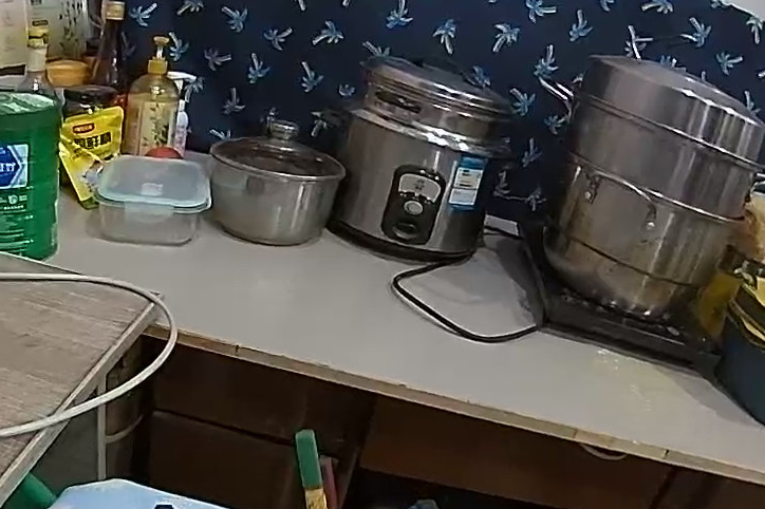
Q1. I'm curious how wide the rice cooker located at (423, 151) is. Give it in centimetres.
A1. Best guess: 22.8 centimetres.

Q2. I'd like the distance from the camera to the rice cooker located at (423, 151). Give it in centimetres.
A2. Maybe 82.4 centimetres.

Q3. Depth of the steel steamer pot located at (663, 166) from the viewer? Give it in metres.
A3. Estimated at 0.684 metres.

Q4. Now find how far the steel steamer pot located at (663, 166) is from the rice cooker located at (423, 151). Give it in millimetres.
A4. Around 317 millimetres, point to point.

